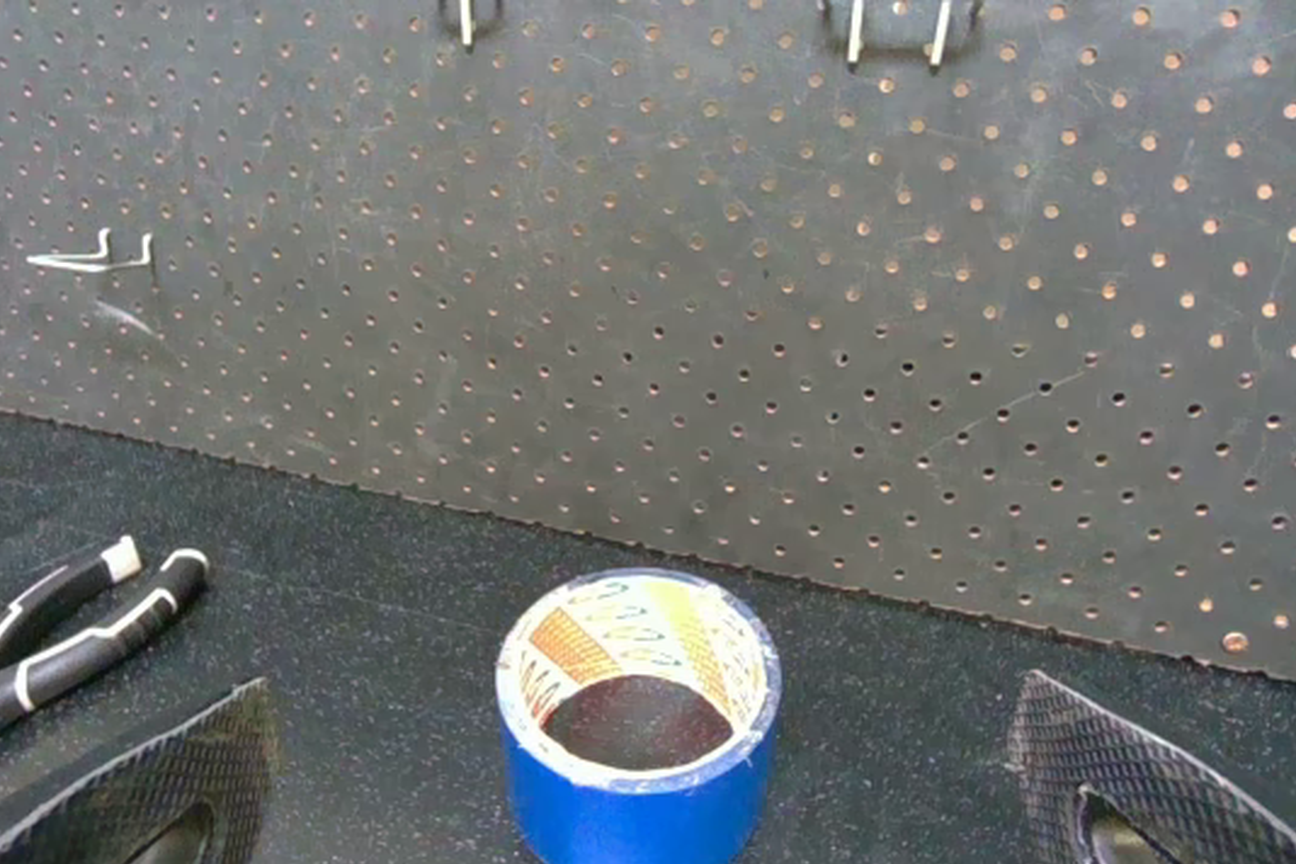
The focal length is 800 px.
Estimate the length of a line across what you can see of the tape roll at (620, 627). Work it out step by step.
Real size ≈ 7.8 cm
Edges: (503, 719), (775, 719)
Size in pixels = 775 - 503 = 272 px
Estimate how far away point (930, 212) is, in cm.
29.9
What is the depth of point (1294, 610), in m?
0.31
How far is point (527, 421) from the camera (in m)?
0.38
